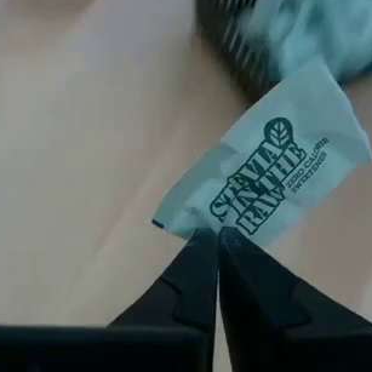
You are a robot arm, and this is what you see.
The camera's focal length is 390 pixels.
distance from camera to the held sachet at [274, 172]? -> 109 millimetres
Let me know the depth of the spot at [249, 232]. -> 113 millimetres
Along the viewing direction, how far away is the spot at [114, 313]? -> 195 millimetres
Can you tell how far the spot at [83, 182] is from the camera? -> 213 millimetres
